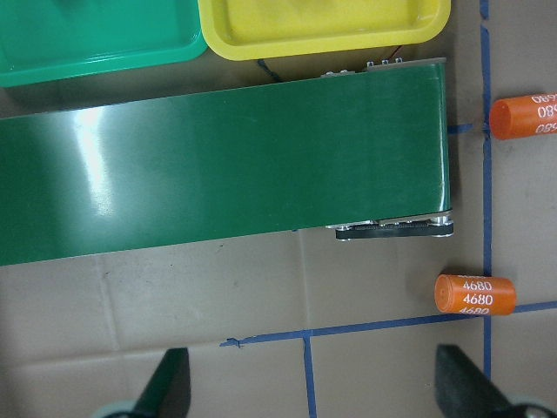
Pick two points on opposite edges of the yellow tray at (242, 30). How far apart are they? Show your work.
Actual span ~ 25.4 cm
Edge pixels: (202, 30), (440, 30)
Span in the image = 440 - 202 = 238 px
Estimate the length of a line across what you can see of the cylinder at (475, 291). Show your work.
Actual span ~ 4.6 cm
Edge pixels: (474, 314), (476, 276)
Span in the image = sqrt((476 - 474)**2 + (314 - 276)**2) = 38 px
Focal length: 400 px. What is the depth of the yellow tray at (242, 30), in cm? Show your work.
Depth = focal length * actual span / span in the image = 400 * 25.4 / 238 = 42.7 cm
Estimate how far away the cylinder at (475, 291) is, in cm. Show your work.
Depth = focal length * actual span / span in the image = 400 * 4.6 / 38 = 48.4 cm
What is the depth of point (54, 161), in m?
0.403
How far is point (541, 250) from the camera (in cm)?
51.6
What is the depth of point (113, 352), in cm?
52.4
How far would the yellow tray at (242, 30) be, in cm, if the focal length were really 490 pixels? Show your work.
Depth = focal length * actual span / span in the image = 490 * 25.4 / 238 = 52.3 cm
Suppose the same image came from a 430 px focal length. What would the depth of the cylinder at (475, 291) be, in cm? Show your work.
Depth = focal length * actual span / span in the image = 430 * 4.6 / 38 = 52.1 cm
